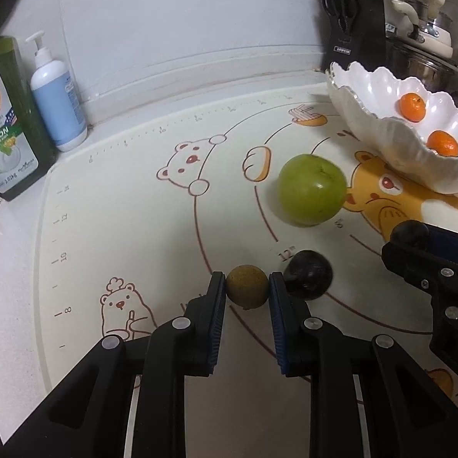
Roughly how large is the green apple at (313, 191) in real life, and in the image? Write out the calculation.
True span: about 4.8 cm
Edge pixels: (276, 183), (346, 198)
Apparent span = sqrt((346 - 276)^2 + (198 - 183)^2) = 72 px
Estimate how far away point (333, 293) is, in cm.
13.5
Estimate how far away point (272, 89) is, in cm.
35.7
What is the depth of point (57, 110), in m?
0.215
